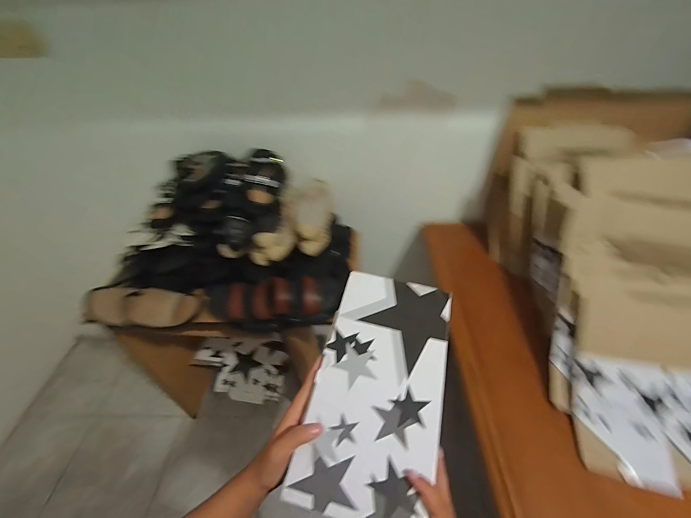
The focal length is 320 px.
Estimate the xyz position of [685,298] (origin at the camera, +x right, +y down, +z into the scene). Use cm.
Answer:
(62.1, 7.2, 57.9)

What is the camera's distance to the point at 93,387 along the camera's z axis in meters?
1.465

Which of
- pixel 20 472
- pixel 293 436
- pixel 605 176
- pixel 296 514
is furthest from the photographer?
pixel 20 472

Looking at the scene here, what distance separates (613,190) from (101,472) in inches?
72.48

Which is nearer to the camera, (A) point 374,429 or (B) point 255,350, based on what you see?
(A) point 374,429

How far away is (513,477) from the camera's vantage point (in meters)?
0.565

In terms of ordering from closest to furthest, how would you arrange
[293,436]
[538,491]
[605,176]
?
[293,436] → [538,491] → [605,176]

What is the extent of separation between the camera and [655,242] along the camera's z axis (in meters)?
0.694

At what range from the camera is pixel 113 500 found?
1.139 meters

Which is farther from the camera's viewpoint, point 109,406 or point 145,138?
point 109,406

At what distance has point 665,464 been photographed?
54.2 centimetres

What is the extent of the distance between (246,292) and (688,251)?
0.972 metres

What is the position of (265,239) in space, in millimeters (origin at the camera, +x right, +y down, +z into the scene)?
(-203, -48, 797)

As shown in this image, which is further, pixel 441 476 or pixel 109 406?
pixel 109 406

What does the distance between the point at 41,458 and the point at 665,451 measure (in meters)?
1.957

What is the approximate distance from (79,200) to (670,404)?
1.303 m

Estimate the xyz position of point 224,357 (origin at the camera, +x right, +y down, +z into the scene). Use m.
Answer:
(-0.491, 0.401, 1.287)

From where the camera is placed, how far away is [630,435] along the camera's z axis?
22.44 inches

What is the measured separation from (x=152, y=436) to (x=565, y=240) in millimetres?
1564

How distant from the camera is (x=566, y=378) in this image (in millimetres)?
635

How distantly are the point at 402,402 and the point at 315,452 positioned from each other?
0.108 meters

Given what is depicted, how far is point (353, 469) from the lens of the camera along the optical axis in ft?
1.056

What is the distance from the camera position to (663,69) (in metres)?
0.912
